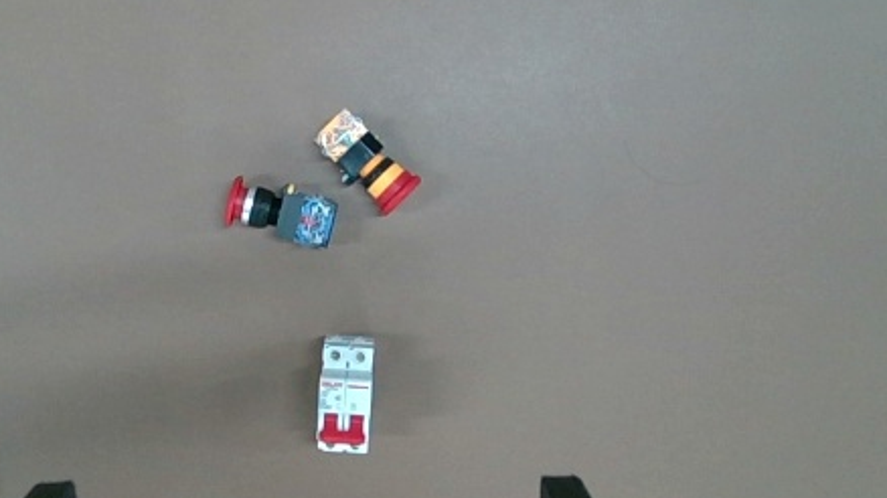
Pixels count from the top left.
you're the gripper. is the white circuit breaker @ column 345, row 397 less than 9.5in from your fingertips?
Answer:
nope
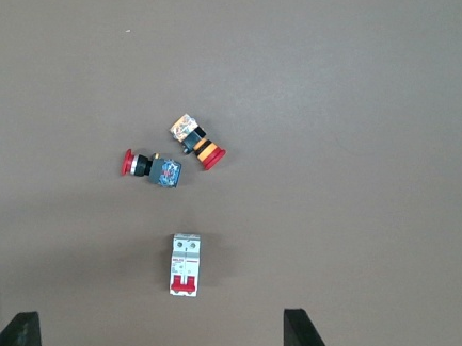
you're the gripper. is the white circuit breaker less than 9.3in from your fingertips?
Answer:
nope
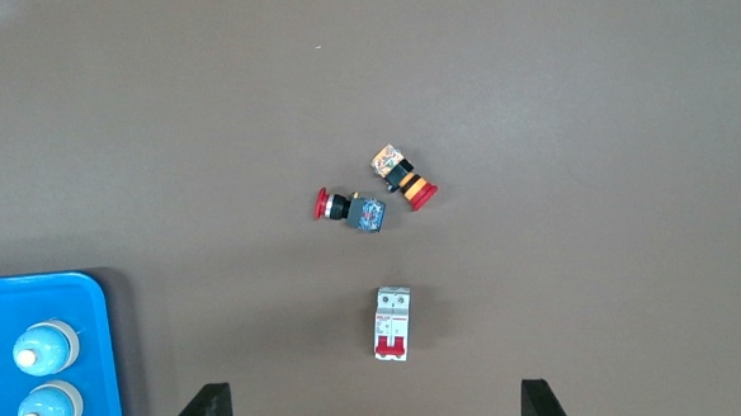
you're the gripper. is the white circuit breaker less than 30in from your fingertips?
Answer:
yep
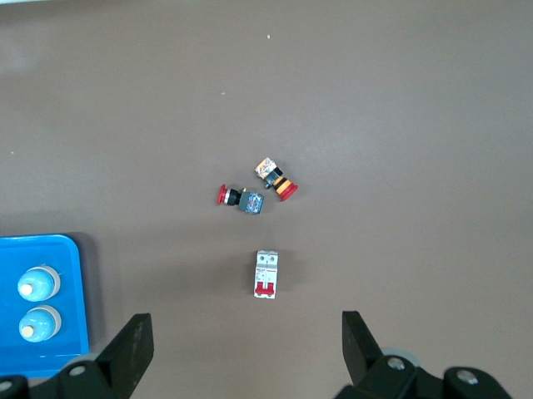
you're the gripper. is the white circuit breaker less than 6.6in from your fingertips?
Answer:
nope
